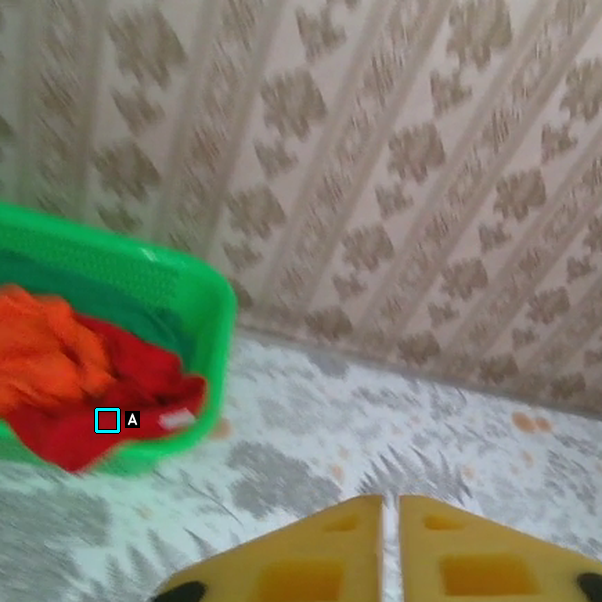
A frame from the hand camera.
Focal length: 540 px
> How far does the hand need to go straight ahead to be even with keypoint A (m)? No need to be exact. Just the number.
0.27
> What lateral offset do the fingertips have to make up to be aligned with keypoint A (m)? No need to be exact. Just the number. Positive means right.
-0.21
